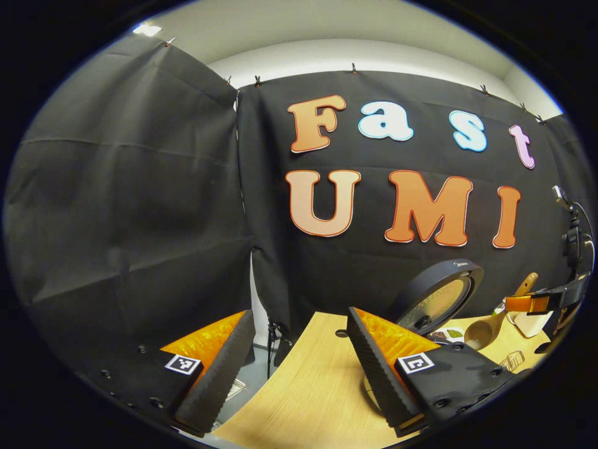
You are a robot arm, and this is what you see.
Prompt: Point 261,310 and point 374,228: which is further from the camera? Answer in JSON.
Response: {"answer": "point 261,310"}

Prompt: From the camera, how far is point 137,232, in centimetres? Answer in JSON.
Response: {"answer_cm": 43.1}

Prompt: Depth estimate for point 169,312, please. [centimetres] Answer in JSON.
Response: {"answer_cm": 47.9}

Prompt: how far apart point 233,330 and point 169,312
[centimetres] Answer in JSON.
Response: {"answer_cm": 57.5}

